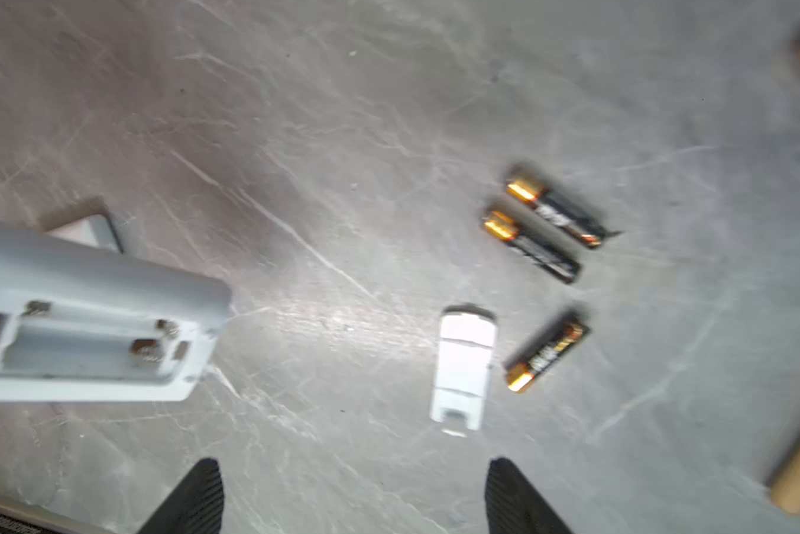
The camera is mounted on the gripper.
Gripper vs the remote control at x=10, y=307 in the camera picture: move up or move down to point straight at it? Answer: Up.
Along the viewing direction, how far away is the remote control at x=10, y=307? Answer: About 108 millimetres.
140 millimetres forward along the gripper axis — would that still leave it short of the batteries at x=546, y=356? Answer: No.
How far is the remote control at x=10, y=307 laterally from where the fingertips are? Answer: 94 millimetres left.
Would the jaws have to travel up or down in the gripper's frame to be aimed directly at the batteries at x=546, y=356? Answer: Down.
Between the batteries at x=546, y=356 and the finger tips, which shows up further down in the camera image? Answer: The finger tips.
